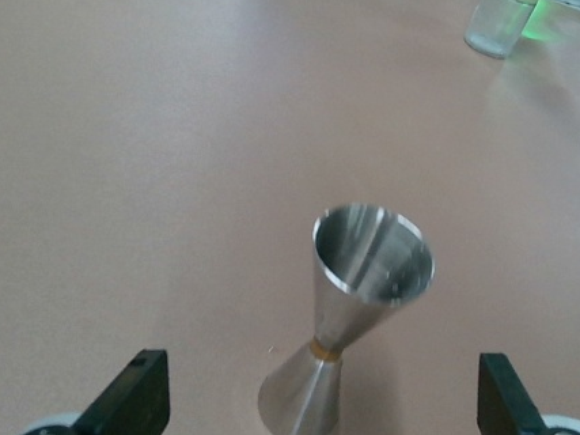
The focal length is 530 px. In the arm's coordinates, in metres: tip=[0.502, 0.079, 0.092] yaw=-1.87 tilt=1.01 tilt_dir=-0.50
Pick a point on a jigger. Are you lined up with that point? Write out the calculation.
Jigger: at (347, 317)
Where the gripper would land, going straight down: below the picture
Gap right in the picture ≈ 0.010 m
Gap up in the picture ≈ 0.026 m
Picture right, in the arm's axes = (cos(yaw), sin(yaw)) = (cos(-1.87), sin(-1.87)) = (-0.295, -0.956)
Picture up, in the arm's axes = (-sin(yaw), cos(yaw)) = (0.956, -0.295)
Move = gap right * picture right + gap up * picture up = 0.010 * (-0.295, -0.956) + 0.026 * (0.956, -0.295) = (0.022, -0.017) m
New position = tip + move = (0.502, 0.079) + (0.022, -0.017) = (0.524, 0.062) m
Distance to move = sqrt(0.022^2 + (-0.017)^2) = 0.028 m
Lined up (within 0.02 m)? 0.028 >= 0.02, so no
